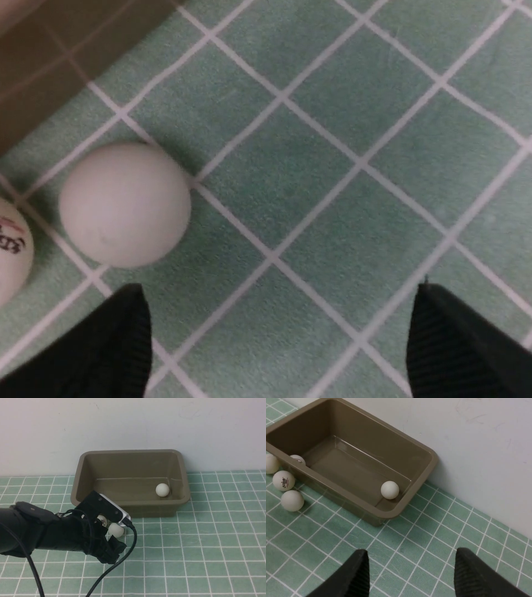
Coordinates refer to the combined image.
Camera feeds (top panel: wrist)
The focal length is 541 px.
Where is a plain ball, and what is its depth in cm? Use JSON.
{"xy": [124, 205], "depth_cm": 16.2}
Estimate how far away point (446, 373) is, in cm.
9.9
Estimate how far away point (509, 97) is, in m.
0.216
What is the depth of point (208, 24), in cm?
22.4
